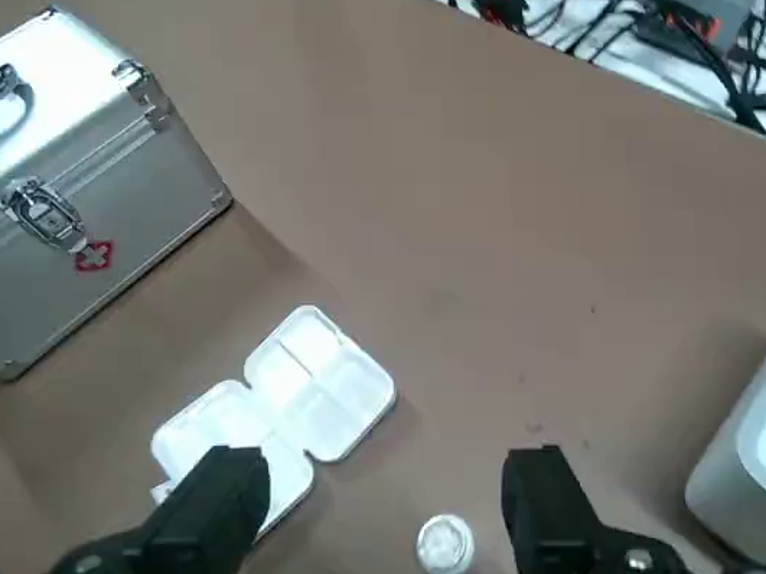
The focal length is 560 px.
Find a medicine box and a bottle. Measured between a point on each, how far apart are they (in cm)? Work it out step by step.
Medicine box: pixel (277, 416), depth ≈ 40.1 cm
Bottle: pixel (443, 544), depth ≈ 31.3 cm
Difference in the image plane ≈ 12.7 cm
Depth difference = 40.1 - 31.3 = 8.8 cm
Straight-line distance = sqrt(difference in the image plane^2 + depth difference^2) = sqrt(12.7^2 + 8.8^2) = 15.5 cm
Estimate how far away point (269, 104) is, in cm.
60.1
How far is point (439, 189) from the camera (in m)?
0.506
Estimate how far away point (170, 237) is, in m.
0.496
